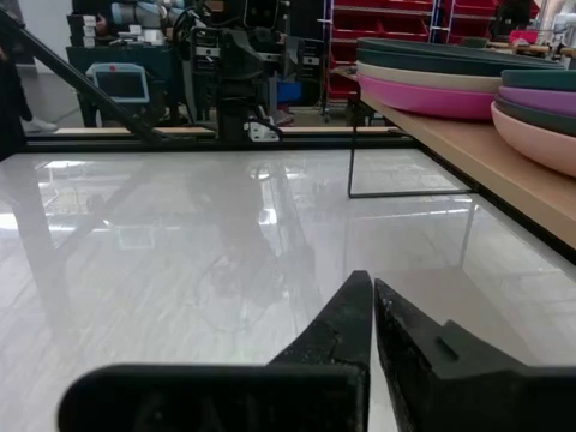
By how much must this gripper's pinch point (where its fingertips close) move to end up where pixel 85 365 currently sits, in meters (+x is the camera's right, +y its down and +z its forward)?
(-0.162, 0.085, 0.177)

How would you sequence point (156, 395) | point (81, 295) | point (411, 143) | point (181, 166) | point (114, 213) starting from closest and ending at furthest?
point (156, 395) < point (81, 295) < point (114, 213) < point (181, 166) < point (411, 143)

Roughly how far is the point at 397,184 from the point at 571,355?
340mm

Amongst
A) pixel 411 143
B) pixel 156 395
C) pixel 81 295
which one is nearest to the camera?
pixel 156 395

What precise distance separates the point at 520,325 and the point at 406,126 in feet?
0.640

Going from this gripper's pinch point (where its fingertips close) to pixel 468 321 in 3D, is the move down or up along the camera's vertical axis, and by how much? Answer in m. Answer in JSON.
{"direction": "down", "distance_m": 0.071}

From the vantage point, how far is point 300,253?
408 mm

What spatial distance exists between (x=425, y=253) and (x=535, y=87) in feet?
0.817

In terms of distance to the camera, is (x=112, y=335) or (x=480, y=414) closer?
(x=480, y=414)

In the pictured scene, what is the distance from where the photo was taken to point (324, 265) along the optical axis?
388 millimetres

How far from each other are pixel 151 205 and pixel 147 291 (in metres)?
0.174

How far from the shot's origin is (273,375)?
0.036 metres

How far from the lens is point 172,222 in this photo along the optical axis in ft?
1.531

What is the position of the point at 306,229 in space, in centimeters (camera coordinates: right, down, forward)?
(2.3, 1.6, 45.2)

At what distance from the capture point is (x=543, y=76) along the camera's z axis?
6.98 inches

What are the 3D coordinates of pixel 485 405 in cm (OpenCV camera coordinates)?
(2.2, 2.1, 4.1)

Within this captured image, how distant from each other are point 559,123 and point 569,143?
1.1 cm

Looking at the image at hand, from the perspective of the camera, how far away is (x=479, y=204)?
20.25 inches

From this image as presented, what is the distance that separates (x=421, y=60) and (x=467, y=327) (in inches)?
8.60

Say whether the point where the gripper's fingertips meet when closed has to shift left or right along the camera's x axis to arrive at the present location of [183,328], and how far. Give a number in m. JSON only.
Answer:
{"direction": "left", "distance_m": 0.103}

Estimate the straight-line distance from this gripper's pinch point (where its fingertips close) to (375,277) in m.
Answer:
0.272

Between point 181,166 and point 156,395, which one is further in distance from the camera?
point 181,166

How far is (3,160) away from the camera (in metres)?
0.646

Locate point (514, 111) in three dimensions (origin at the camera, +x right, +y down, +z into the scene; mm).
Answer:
(124, -57, 200)

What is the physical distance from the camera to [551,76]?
0.172 m

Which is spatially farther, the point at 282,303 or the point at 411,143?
the point at 411,143

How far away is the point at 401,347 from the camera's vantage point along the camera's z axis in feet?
0.238
